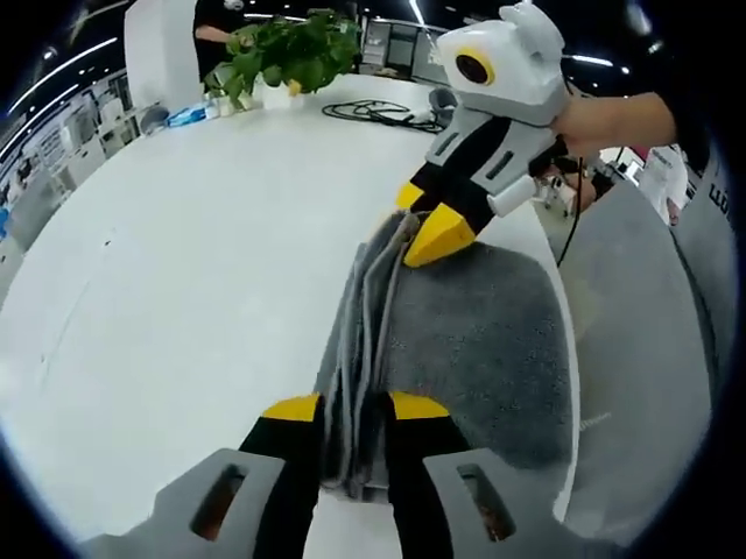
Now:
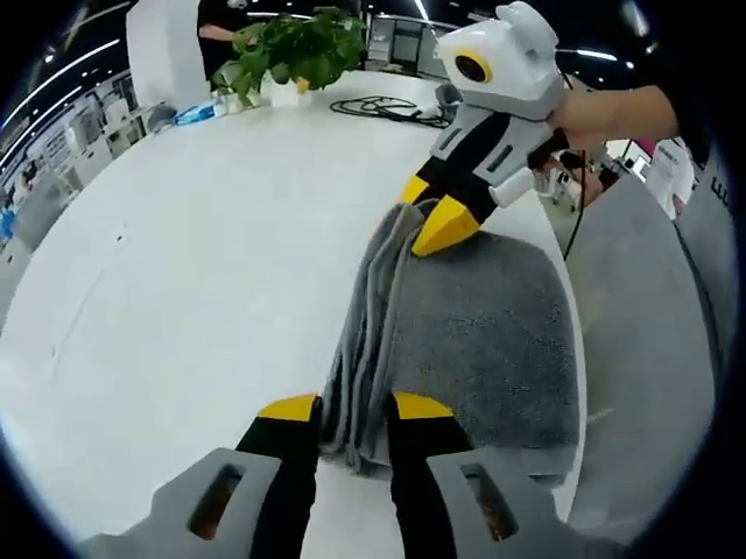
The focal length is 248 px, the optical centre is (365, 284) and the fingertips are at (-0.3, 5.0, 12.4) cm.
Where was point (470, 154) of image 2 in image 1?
[468, 160]
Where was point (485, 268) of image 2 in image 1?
[478, 280]
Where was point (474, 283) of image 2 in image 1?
[468, 296]
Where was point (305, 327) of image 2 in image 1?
[296, 336]
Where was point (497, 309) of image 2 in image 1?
[490, 322]
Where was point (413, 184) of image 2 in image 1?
[407, 191]
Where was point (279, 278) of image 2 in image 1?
[268, 285]
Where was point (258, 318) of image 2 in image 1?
[247, 324]
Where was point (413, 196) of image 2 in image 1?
[408, 203]
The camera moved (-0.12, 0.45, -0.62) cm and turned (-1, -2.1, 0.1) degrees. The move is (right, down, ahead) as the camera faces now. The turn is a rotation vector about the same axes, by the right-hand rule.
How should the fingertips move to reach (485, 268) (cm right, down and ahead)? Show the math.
In image 1: (478, 280)
Lens distortion: small
With the camera's turn undone = (478, 280) rotated by (1, 2.1, -0.1) degrees = (489, 275)
Shift in y = 275 - 268 = 7 px, too small to triangulate
Depth by eye ≈ 16.3 cm
Right of the camera ≈ 8.6 cm
Down from the camera ≈ -1.2 cm
Offset = (right, down, depth) - fingertips = (8.6, -1.2, 16.3) - (-0.3, 5.0, 12.4) = (8.9, -6.2, 3.9) cm
Would closing now pinch that exact spot? no
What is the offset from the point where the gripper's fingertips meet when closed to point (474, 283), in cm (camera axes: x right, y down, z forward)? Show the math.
In image 1: (468, 296)
Lens distortion: small
With the camera's turn undone = (468, 296) rotated by (1, 2.1, -0.1) degrees = (479, 292)
Shift in y = 292 - 283 = 9 px, too small to triangulate
Depth by eye ≈ 15.7 cm
Right of the camera ≈ 7.5 cm
Down from the camera ≈ -0.1 cm
Offset = (right, down, depth) - fingertips = (7.5, -0.1, 15.7) - (-0.3, 5.0, 12.4) = (7.8, -5.1, 3.3) cm
Would closing now pinch that exact spot? no
